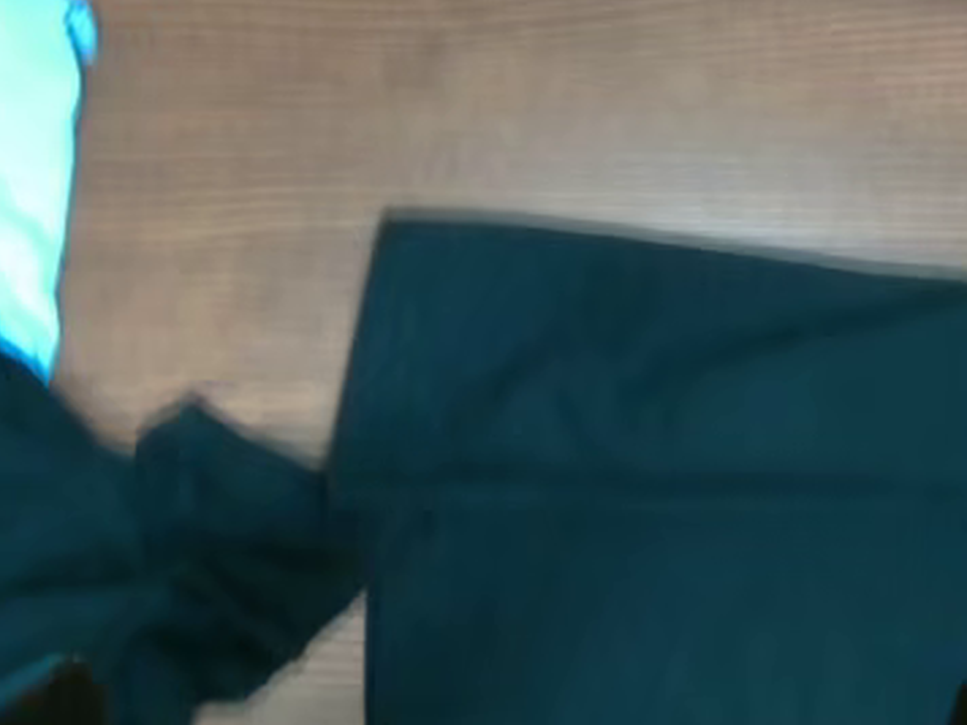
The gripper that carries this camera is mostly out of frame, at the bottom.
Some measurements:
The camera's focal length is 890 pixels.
(1) Is the gripper more to the left than the black garment at <764, 495> is? Answer yes or no.
Solution: Yes
(2) Forward gap along the tool axis between gripper tips and the black garment at <764, 495>?
Solution: 31.9 cm
